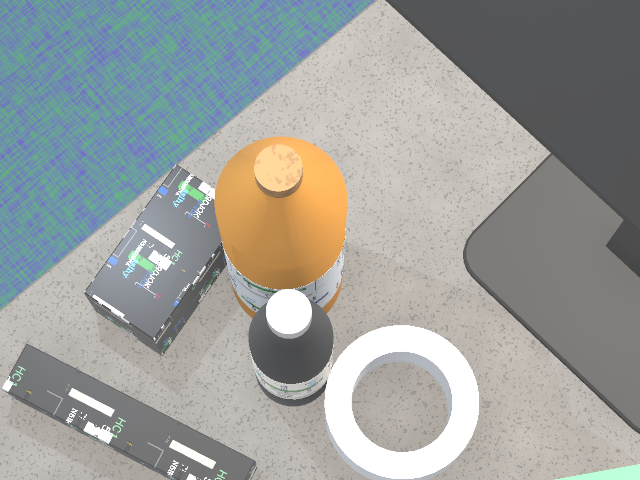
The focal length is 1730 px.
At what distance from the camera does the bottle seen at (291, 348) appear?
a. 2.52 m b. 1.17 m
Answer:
b
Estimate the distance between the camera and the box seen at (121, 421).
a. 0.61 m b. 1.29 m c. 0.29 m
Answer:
b
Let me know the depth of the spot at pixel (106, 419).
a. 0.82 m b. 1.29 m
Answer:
b
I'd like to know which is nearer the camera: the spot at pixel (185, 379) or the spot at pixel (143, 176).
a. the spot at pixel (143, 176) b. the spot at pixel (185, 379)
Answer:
b
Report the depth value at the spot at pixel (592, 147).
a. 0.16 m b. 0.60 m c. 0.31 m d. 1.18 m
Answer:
d
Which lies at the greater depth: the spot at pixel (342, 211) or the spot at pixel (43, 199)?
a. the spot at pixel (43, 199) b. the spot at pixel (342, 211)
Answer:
a
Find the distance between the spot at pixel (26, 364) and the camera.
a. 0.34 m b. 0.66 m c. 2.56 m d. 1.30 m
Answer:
d
